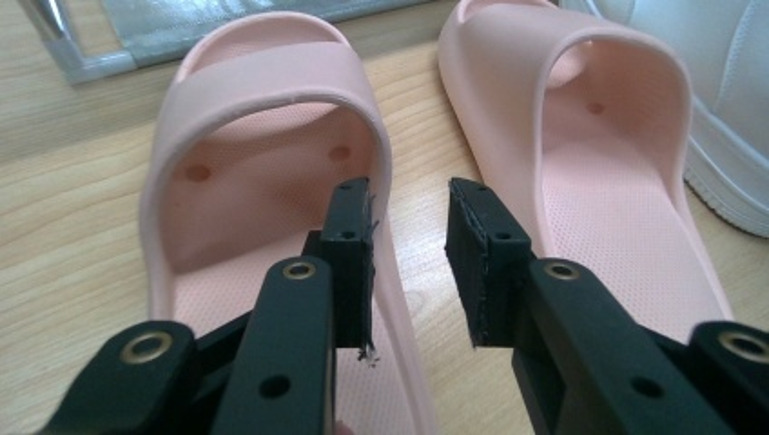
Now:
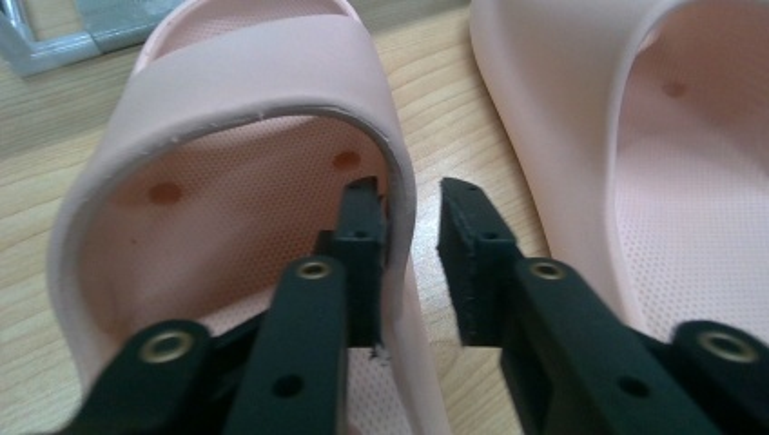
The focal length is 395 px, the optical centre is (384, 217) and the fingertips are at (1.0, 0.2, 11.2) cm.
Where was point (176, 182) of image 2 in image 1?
[206, 165]
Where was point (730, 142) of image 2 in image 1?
[632, 146]
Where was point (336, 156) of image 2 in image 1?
[331, 150]
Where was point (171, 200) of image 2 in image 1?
[202, 178]
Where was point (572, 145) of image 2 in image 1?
[511, 143]
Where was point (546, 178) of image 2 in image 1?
[494, 170]
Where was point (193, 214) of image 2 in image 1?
[219, 189]
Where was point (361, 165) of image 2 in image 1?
[351, 158]
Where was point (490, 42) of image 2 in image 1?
[453, 66]
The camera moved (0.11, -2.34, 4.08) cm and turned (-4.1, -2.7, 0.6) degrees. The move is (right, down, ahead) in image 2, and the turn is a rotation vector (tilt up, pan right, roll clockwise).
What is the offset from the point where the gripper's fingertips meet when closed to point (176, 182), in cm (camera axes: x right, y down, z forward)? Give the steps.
Match in image 1: (206, 165)
Lens distortion: small
Corrected for the turn = (206, 165) rotated by (4.1, 2.7, -0.6) degrees = (225, 139)
Disparity in x = 225 − 176 = 49 px
Pixels from centre = 225 − 384 = -159 px
Depth = (focal length × move right − pixels from centre × move ahead) ÷ disparity = (395 × 0.11 − (-159) × 4.08) ÷ 49 = (43.45 − (-648.72)) ÷ 49 = 692.17 ÷ 49 = 14.1 cm
Right of the camera = (x − centre x) × depth ÷ focal length = (176 − 384) × 14.1 ÷ 395 = -7.4 cm
Down from the camera = (y − centre y) × depth ÷ focal length = (182 − 217) × 14.1 ÷ 395 = -1.2 cm
From the fingertips = (right, down, depth) − fingertips = (-7.4, -1.2, 14.1) − (1.0, 0.2, 11.2) = (-8.4, -1.4, 2.9) cm
Between the fingers? no
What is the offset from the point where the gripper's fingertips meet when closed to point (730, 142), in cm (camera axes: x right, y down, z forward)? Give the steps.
Match in image 1: (632, 146)
Lens distortion: small
Corrected for the turn = (632, 146) rotated by (4.1, 2.7, -0.6) degrees = (662, 111)
Disparity in x = 662 − 730 = -68 px
Pixels from centre = 662 − 384 = 278 px
Depth = (focal length × move right − pixels from centre × move ahead) ÷ disparity = (395 × 0.11 − 278 × 4.08) ÷ (-68) = (43.45 − 1134.24) ÷ (-68) = -1090.79 ÷ (-68) = 16.0 cm
Right of the camera ≈ 14.2 cm
Down from the camera ≈ -3.1 cm
From the fingertips = (right, down, depth) − fingertips = (14.2, -3.1, 16.0) − (1.0, 0.2, 11.2) = (13.2, -3.3, 4.8) cm
Between the fingers? no
